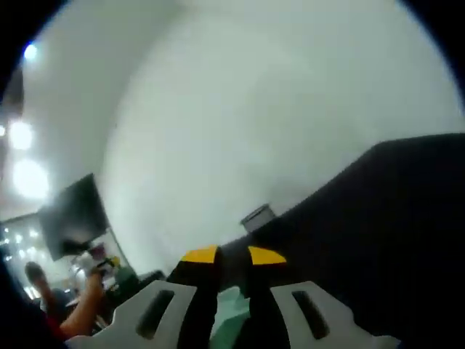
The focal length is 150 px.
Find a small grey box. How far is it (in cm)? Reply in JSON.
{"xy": [258, 216], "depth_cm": 33.6}
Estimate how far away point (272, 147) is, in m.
0.583
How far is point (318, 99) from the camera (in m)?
0.462
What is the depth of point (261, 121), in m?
0.583
